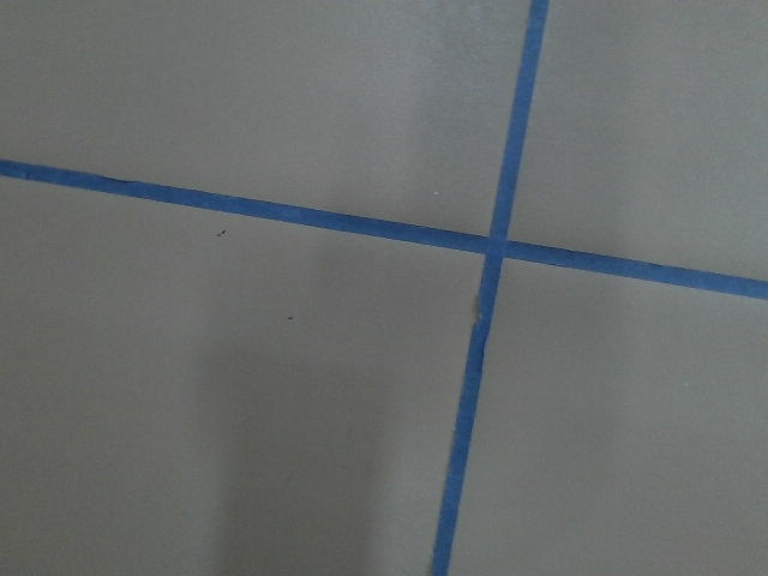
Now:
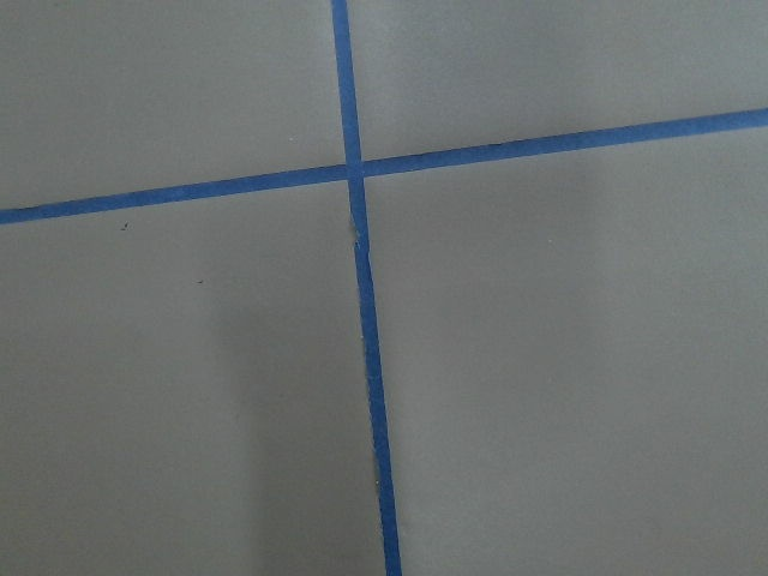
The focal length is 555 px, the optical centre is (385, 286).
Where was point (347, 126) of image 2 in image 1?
[500, 198]
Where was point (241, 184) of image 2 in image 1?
[367, 225]
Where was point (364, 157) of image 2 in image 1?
[510, 236]
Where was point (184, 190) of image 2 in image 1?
[300, 212]
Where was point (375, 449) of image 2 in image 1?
[434, 554]
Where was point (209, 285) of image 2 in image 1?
[299, 323]
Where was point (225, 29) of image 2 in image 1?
[395, 53]
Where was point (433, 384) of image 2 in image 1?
[518, 502]
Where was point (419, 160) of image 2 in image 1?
[569, 257]
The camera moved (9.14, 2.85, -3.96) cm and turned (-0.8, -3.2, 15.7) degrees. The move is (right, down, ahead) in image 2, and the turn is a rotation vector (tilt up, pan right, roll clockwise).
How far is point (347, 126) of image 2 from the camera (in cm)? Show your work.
Match in image 1: (500, 198)
Lens distortion: small
Without the rotation = (500, 198) rotated by (0.8, 3.2, -15.7) degrees = (503, 156)
Parallax in x = 503 - 347 = 156 px
Pixels from centre = 503 - 385 = 118 px
Depth = (focal length · move right - pixels from centre · move ahead) / parallax = (555 · 9.14 - 118 · (-3.96)) / 156 = (5072.7 - (-467.28)) / 156 = 5539.98 / 156 = 35.5 cm
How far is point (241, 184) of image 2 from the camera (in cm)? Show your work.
Match in image 1: (367, 225)
Lens distortion: small
Without the rotation = (367, 225) rotated by (0.8, 3.2, -15.7) degrees = (381, 220)
Parallax in x = 381 - 241 = 140 px
Pixels from centre = 381 - 385 = -4 px
Depth = (focal length · move right - pixels from centre · move ahead) / parallax = (555 · 9.14 - (-4) · (-3.96)) / 140 = (5072.7 - 15.84) / 140 = 5056.86 / 140 = 36.1 cm
